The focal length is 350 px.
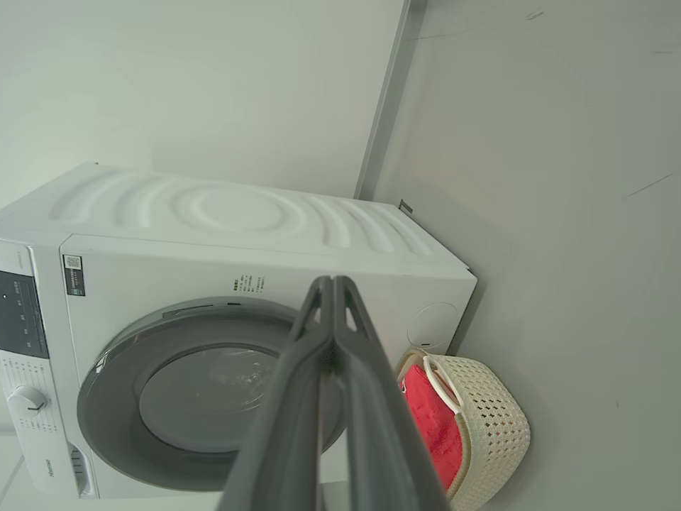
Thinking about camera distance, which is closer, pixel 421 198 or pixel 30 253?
pixel 30 253

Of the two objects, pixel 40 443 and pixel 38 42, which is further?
pixel 38 42

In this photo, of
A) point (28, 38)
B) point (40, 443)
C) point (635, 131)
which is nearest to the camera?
point (635, 131)

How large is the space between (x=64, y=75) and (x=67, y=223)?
0.604 m

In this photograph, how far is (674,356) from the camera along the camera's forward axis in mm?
355

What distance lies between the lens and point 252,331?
0.545 metres

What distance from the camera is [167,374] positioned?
0.579m

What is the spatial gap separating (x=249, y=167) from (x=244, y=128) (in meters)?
0.110

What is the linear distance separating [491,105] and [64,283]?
78.8 cm

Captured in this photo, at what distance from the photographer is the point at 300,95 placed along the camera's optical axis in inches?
39.79

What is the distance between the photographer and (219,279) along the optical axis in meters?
0.526

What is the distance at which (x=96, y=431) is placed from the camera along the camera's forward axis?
1.765 ft

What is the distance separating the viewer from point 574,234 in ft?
1.605

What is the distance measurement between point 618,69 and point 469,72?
1.195 feet

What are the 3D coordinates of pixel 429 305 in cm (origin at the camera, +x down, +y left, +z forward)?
(8.8, -15.5, 61.9)

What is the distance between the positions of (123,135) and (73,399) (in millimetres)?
735

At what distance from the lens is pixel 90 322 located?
0.512m

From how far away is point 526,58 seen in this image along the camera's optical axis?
61.8 cm

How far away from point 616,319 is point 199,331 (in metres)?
0.557

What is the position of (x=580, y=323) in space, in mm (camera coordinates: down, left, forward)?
(89, -312, 462)

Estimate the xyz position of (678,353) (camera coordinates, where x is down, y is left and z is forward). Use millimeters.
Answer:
(99, -342, 353)

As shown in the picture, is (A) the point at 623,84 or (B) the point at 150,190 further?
(B) the point at 150,190

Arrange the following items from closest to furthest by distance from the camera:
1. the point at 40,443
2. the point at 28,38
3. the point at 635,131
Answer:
the point at 635,131, the point at 40,443, the point at 28,38
